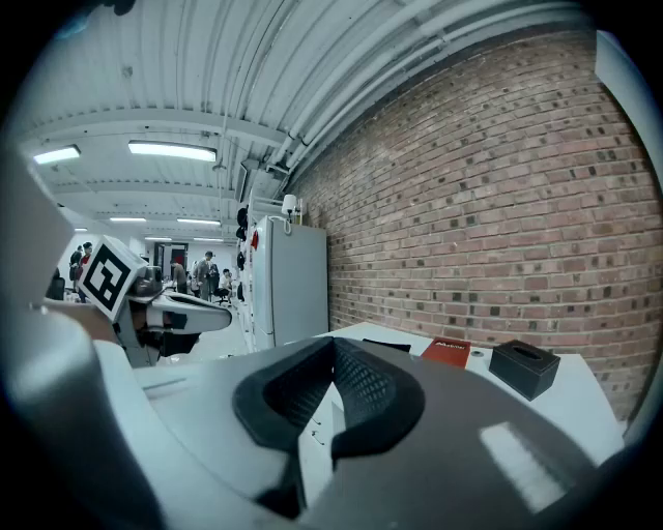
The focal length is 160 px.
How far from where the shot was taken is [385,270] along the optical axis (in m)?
0.955

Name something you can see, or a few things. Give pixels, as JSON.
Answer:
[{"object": "bag", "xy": [385, 345]}]

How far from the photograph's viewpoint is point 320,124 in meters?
1.162

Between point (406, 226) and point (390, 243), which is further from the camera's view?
point (390, 243)

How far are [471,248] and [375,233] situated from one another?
58.1 cm

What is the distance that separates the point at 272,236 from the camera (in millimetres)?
1061

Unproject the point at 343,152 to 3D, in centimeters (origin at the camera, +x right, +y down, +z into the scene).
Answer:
(8.4, -101.6, 127.8)

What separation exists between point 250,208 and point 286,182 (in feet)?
3.328

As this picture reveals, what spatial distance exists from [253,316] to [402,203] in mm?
1535

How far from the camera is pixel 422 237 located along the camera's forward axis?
765 mm

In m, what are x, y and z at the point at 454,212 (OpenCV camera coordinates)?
(0.574, -0.236, 0.624)

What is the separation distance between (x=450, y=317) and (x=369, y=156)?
117.8cm

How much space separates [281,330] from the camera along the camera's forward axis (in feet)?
3.464

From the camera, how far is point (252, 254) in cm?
135.0

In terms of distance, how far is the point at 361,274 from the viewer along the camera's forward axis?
3.690 ft

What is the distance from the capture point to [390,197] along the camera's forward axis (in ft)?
3.010

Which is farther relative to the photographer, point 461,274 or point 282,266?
point 282,266

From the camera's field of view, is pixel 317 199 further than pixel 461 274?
Yes
